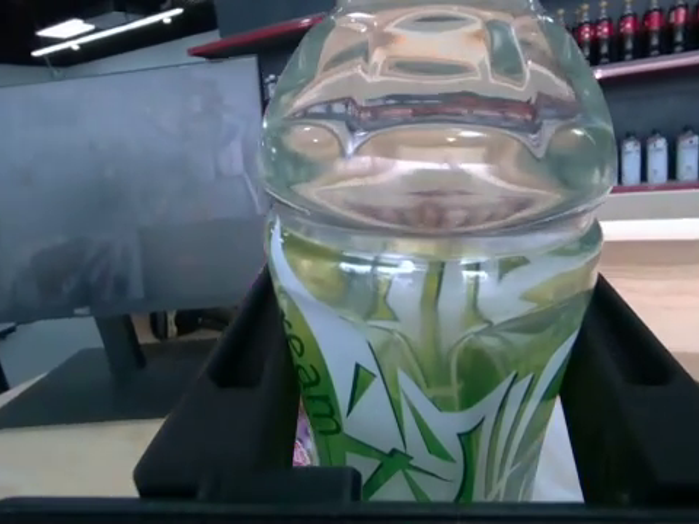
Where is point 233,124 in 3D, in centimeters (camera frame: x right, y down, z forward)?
(-12.0, -14.4, 51.1)

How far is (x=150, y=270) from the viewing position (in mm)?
541

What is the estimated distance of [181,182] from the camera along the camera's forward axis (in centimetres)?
52.7

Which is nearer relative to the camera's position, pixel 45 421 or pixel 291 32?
pixel 45 421

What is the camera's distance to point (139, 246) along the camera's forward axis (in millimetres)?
543

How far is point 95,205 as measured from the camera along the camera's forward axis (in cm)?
55.3

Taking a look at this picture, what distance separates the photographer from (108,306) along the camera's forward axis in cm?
55.7

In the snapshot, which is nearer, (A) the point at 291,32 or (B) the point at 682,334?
(B) the point at 682,334

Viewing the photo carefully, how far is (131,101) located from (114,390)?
0.33m

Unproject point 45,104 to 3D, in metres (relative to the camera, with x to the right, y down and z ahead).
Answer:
(-0.339, -0.178, 0.564)

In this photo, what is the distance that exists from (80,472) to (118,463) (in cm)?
3.4

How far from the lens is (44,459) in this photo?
496 millimetres

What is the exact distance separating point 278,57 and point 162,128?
5.313ft

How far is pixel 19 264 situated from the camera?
0.59 metres

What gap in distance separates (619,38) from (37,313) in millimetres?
1843

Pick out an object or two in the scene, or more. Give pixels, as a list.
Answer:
- water bottle [434,291]

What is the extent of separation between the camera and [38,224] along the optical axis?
57.6cm
